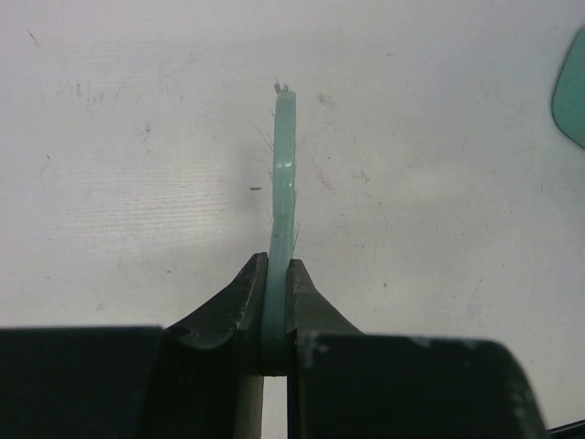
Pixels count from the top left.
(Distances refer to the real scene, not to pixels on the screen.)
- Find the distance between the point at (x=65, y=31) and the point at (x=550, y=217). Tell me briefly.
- Looks like 60.6 cm.
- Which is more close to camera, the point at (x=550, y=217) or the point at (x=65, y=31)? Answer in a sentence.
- The point at (x=65, y=31) is closest.
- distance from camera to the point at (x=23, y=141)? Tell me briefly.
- Close to 33.7 cm.
